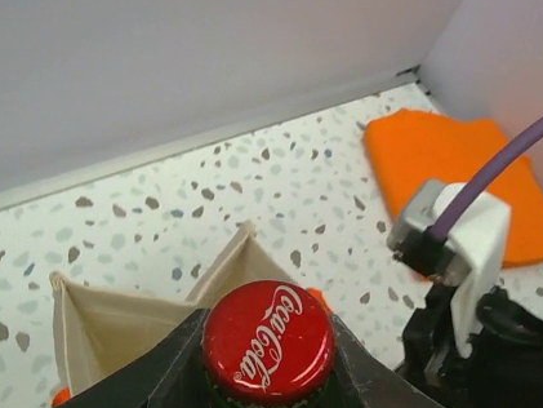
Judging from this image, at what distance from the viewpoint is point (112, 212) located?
605 mm

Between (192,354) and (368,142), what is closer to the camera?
(192,354)

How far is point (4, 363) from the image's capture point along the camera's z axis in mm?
485

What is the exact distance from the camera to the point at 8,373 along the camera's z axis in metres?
0.480

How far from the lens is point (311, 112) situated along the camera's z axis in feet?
2.579

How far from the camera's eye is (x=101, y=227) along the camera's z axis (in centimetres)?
59.0

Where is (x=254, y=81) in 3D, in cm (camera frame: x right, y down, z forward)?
(-2.2, -16.7, 70.8)

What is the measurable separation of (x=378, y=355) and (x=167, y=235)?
291mm

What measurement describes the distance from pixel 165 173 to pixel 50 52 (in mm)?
204

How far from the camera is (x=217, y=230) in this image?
2.055ft

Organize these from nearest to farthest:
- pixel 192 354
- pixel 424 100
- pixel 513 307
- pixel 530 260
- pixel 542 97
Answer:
1. pixel 192 354
2. pixel 513 307
3. pixel 530 260
4. pixel 542 97
5. pixel 424 100

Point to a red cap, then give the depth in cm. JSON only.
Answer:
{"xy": [268, 335], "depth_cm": 10.6}

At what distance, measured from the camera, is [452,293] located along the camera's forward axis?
0.813 feet

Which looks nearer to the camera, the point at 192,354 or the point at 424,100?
the point at 192,354

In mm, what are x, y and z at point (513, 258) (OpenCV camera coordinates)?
(341, 77, 685)

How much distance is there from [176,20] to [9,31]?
0.162m

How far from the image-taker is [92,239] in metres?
0.579

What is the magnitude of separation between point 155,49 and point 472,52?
1.814 ft
